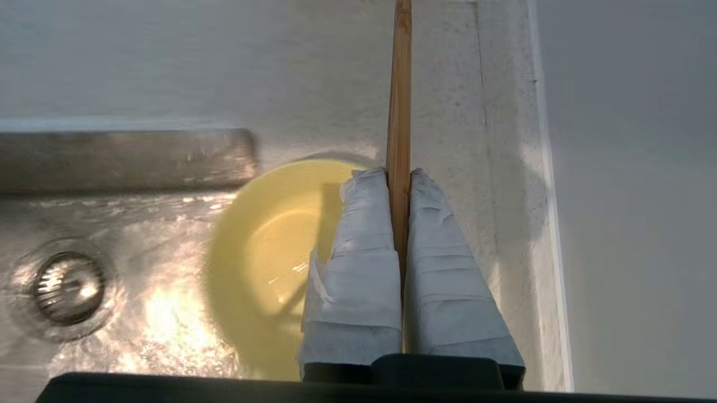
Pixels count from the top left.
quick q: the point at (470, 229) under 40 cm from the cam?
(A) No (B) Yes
(B) Yes
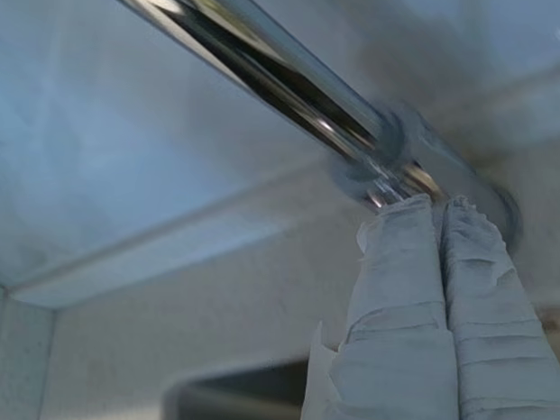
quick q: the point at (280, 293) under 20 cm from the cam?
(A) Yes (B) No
(B) No
